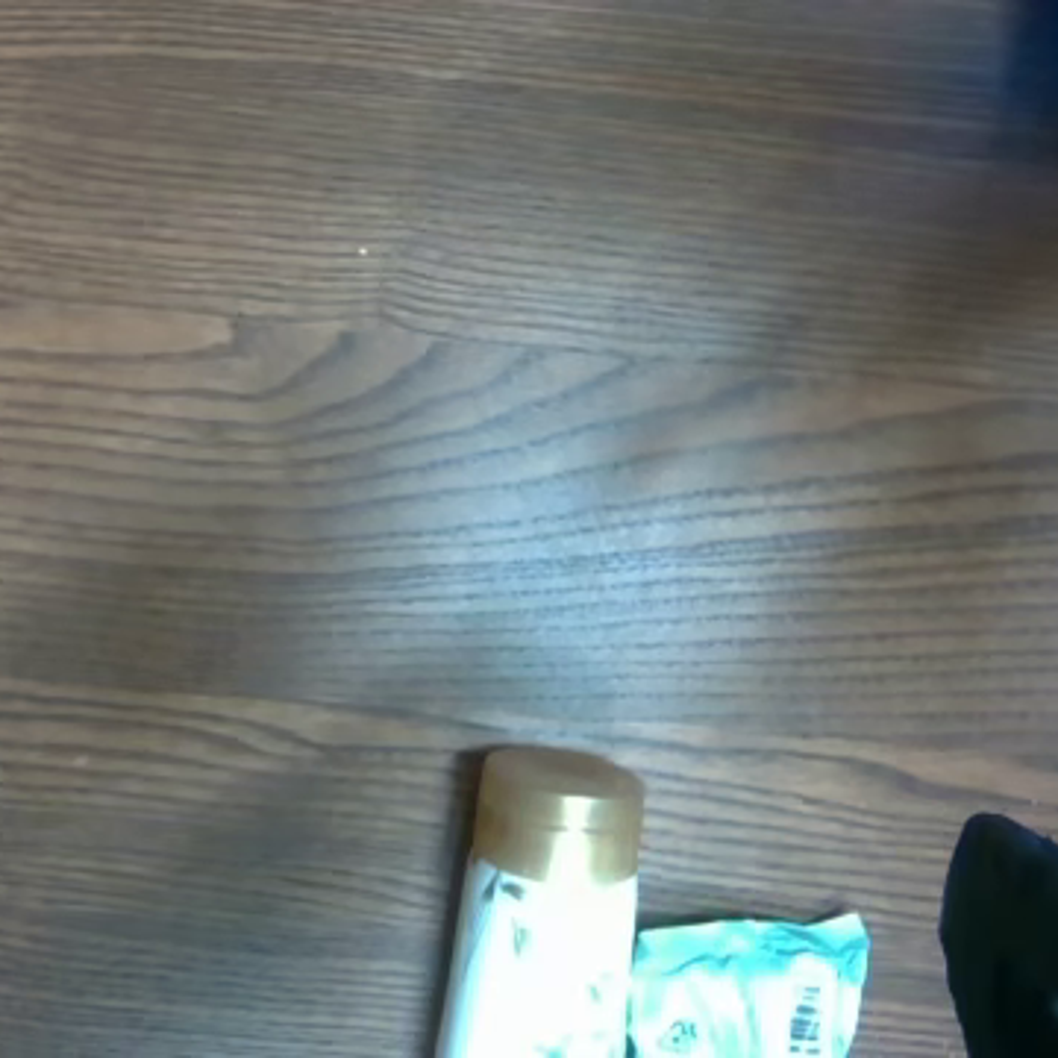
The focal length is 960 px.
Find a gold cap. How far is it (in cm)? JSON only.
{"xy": [559, 803], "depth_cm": 26.0}
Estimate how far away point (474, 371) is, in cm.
31.3
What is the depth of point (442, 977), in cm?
30.0
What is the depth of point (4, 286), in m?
0.31
